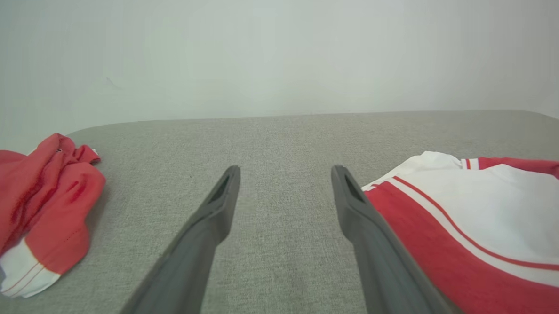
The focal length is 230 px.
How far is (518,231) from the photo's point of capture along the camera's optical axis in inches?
6.25

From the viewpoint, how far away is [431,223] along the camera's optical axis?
0.173 metres

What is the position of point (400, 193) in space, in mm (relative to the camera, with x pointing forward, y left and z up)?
(193, -101, -31)

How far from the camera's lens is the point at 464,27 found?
0.522 m

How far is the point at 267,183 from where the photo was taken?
9.47 inches

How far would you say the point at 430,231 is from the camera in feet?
0.558

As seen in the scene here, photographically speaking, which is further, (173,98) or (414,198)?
(173,98)

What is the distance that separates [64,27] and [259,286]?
60.2 centimetres

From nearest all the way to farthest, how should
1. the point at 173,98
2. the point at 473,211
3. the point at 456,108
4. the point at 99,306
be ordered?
the point at 99,306 → the point at 473,211 → the point at 173,98 → the point at 456,108

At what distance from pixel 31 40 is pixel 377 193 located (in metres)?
0.686

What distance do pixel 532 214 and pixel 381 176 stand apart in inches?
4.73

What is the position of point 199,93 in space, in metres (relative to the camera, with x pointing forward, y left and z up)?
(0.530, 0.186, 0.147)

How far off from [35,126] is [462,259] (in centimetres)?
80.6

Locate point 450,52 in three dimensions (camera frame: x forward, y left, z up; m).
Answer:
(0.550, -0.426, 0.262)

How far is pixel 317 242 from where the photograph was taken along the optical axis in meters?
0.186

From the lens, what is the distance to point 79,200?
190mm

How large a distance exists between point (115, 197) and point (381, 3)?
588 millimetres

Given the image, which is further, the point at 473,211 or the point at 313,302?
the point at 473,211

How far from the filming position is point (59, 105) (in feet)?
1.652

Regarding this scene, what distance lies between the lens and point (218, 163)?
270 mm

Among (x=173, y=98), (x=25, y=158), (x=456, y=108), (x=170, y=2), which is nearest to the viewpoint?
(x=25, y=158)

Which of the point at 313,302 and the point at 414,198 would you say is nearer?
the point at 313,302

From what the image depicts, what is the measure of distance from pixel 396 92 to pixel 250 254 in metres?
0.581
